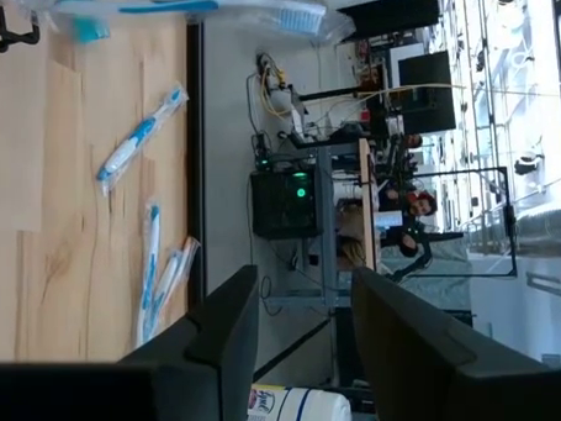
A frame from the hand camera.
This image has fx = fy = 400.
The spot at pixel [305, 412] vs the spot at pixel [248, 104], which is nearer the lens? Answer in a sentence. The spot at pixel [305, 412] is nearer.
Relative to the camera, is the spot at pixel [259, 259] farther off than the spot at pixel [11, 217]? Yes.
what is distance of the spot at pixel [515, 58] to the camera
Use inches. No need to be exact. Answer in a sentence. That's 165 inches.
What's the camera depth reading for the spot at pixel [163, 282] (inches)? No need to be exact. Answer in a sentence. The depth is 18 inches.
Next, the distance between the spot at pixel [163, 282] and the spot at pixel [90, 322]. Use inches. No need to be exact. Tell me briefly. Just about 4 inches.
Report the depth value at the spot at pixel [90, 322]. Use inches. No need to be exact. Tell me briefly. 14 inches, roughly.
